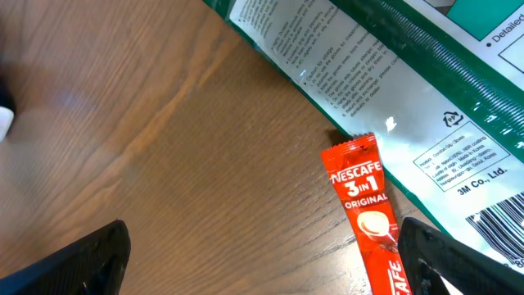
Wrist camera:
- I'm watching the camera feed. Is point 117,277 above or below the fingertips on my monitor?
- below
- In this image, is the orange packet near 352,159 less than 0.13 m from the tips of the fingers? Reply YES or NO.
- YES
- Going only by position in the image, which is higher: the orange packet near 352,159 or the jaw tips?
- the orange packet near 352,159
